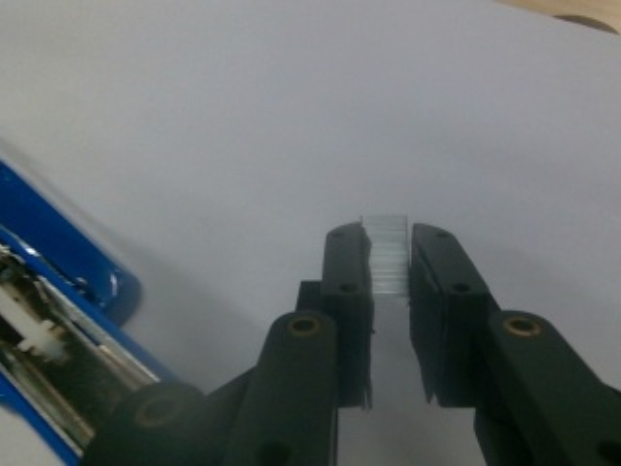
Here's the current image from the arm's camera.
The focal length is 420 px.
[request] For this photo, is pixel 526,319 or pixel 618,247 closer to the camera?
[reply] pixel 526,319
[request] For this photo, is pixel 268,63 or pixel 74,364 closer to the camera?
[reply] pixel 74,364
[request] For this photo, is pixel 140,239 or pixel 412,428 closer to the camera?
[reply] pixel 412,428
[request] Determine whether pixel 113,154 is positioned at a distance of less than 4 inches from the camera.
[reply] No.
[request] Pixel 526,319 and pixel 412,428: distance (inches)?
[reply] 2.3
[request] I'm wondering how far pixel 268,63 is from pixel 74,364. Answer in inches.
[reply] 6.0
